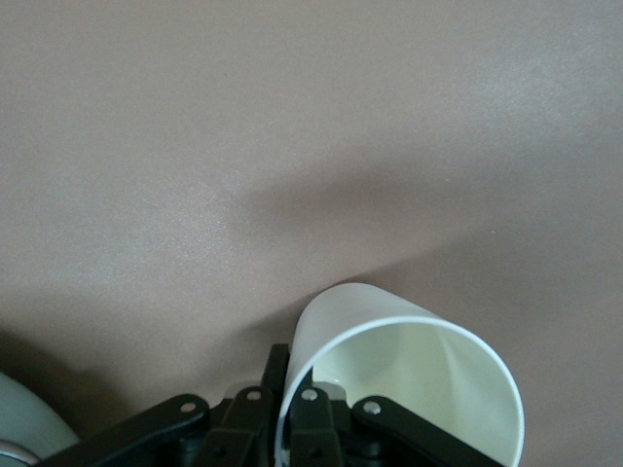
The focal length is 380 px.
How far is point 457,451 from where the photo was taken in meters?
0.091

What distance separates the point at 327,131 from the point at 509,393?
0.136m

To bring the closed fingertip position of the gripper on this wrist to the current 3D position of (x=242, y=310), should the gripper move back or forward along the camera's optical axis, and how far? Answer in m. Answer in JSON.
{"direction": "forward", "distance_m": 0.030}

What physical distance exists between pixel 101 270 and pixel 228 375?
84 millimetres

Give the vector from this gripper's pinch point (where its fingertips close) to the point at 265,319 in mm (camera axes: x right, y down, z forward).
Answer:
(-15, -20, 31)

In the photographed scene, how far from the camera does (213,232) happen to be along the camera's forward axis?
0.626 ft

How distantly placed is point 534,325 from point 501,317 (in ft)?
0.061

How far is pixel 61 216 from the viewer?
18.8 centimetres

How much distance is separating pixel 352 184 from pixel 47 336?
17.5cm

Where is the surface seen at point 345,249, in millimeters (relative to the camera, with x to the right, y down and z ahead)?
(16, 6, 193)

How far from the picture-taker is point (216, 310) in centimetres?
19.4

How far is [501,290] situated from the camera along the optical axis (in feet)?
0.645

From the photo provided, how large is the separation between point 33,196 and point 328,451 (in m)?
0.189

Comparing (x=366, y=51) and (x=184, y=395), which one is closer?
(x=184, y=395)

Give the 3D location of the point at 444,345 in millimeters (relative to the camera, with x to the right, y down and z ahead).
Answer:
(59, 49, 170)

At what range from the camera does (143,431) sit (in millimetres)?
99

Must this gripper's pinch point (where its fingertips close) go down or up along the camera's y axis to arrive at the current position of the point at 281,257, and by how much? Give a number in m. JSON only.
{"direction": "up", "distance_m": 0.052}

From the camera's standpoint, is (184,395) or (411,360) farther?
(411,360)

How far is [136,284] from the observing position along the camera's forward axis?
192 mm

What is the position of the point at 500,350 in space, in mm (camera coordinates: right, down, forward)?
(99, 60, 199)

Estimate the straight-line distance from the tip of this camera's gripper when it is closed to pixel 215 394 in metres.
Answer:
0.057

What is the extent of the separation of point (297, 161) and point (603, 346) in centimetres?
19.0

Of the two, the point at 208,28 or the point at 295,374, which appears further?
the point at 208,28

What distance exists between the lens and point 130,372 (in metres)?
0.195

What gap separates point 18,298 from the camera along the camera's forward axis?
7.51 inches
